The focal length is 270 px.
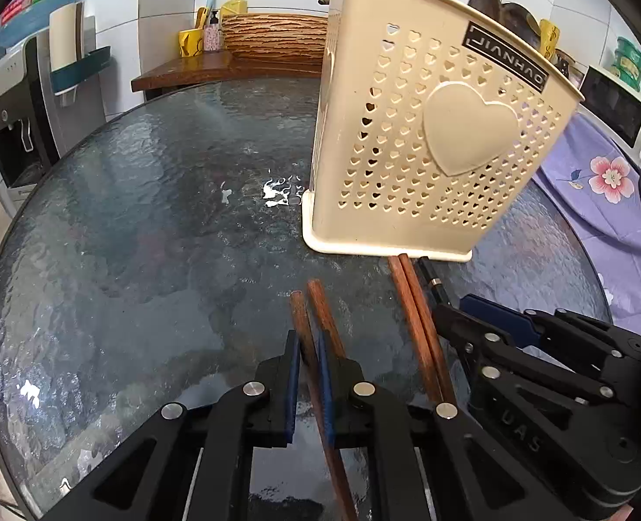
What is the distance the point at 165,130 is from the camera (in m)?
0.252

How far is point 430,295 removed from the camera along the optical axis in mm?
162

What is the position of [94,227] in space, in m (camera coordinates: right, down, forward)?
(-0.175, -0.027, 0.151)

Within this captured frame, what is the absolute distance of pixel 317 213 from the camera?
15.2 centimetres

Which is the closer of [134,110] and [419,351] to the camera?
[419,351]

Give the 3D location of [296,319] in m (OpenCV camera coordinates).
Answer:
(-0.013, 0.031, 0.139)

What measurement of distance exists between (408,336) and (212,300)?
113 millimetres

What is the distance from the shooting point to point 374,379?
0.125 m

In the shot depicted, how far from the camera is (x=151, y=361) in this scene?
109 millimetres

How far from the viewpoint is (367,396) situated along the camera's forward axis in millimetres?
73

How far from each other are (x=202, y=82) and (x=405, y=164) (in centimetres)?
62.4

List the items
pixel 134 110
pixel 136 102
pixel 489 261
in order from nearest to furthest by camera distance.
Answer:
pixel 489 261, pixel 134 110, pixel 136 102

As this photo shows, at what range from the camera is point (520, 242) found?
229 mm

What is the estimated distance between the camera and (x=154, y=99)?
0.324 m

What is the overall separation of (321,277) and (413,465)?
0.396 feet

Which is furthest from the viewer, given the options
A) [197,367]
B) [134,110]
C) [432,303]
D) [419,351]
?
[134,110]

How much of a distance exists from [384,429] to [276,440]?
31mm

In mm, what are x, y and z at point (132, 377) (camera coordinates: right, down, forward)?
(-94, 59, 101)

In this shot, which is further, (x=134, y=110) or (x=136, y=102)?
(x=136, y=102)

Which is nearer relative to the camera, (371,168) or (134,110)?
(371,168)

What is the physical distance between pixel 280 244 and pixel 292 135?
0.525 ft

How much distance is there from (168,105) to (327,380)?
42.4 centimetres

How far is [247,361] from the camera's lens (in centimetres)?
12.1
